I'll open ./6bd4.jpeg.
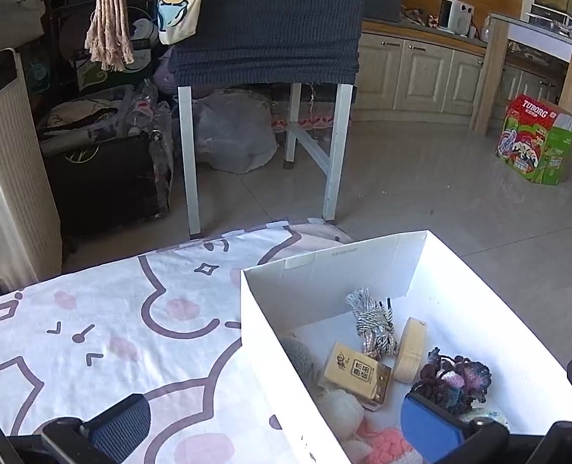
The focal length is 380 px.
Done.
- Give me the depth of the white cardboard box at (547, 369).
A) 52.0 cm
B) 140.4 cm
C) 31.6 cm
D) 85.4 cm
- C
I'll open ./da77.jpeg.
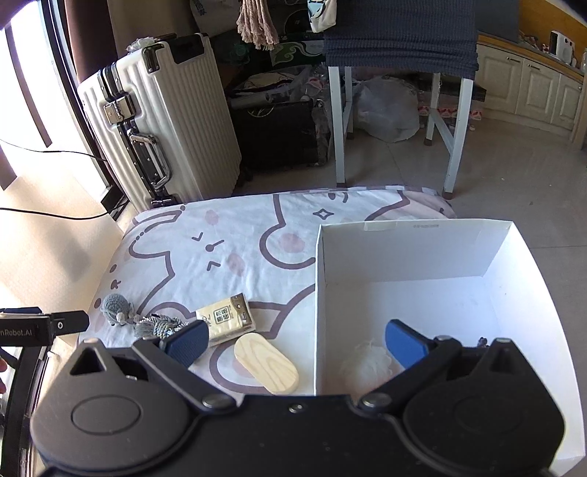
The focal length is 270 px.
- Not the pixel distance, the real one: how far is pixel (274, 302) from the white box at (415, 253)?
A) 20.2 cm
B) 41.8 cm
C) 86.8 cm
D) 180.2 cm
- A
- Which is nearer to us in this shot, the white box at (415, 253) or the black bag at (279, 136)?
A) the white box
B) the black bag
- A
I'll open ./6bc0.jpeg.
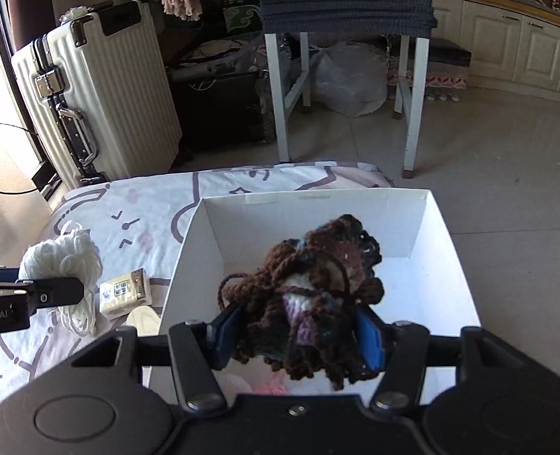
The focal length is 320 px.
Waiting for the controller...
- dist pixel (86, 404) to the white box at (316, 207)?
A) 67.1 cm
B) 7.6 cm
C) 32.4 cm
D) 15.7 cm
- C
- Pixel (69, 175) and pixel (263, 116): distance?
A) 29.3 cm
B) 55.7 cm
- B
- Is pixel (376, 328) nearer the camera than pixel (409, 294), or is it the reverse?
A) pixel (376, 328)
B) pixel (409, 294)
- A
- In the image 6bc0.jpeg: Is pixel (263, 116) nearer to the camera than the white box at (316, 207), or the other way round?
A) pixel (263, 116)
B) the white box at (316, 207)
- B
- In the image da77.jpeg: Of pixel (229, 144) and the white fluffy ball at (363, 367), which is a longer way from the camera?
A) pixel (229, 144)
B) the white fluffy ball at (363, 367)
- A
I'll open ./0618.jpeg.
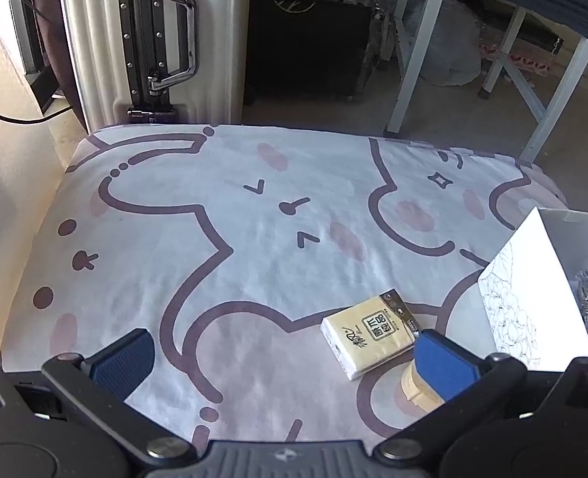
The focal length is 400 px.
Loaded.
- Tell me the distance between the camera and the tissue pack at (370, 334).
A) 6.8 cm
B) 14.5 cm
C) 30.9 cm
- C
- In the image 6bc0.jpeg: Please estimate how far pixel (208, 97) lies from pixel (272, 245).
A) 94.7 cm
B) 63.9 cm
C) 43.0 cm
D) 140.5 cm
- B
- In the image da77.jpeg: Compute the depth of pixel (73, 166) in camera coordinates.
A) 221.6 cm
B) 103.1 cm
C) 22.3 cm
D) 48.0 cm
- D
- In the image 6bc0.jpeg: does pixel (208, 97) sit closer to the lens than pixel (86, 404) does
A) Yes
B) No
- B
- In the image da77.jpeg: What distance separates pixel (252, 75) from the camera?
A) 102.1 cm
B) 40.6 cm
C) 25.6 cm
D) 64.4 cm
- A
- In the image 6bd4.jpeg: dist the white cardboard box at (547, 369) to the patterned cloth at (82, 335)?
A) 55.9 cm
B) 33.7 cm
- A
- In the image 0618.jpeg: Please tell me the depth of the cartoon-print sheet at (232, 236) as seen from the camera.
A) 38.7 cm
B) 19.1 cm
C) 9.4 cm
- A
